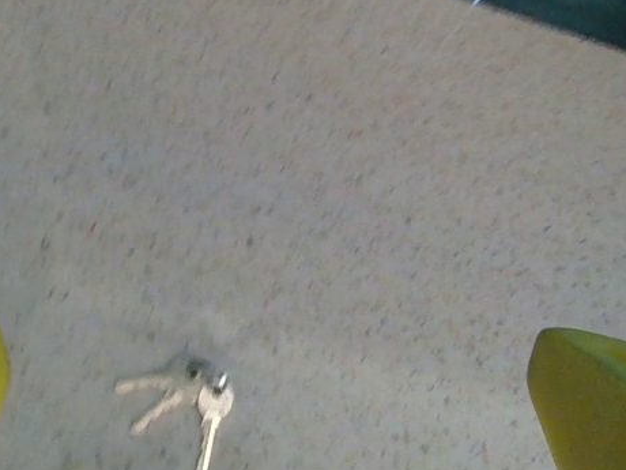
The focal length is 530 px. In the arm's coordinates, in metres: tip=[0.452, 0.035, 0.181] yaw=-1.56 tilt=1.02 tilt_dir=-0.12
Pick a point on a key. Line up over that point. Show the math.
Key: at (214, 399)
Spot straight below the gripper: (184, 425)
Offset right in the image ≈ 0.012 m
Offset up in the image ≈ 0.011 m
Image right, in the arm's axes = (cos(yaw), sin(yaw)) = (cos(-1.56), sin(-1.56)) = (0.011, -1.000)
Image up, in the arm's axes = (-sin(yaw), cos(yaw)) = (1.000, 0.011)
Move = offset right × image right + offset up × image up = 0.012 × (0.011, -1.000) + 0.011 × (1.000, 0.011) = (0.011, -0.012) m
New position = tip + move = (0.452, 0.035) + (0.011, -0.012) = (0.463, 0.023) m
Length of the move = √(0.011² + (-0.012)²) = 0.016 m
Lined up to begin with (within 0.02 m)? 0.016 < 0.02, so yes
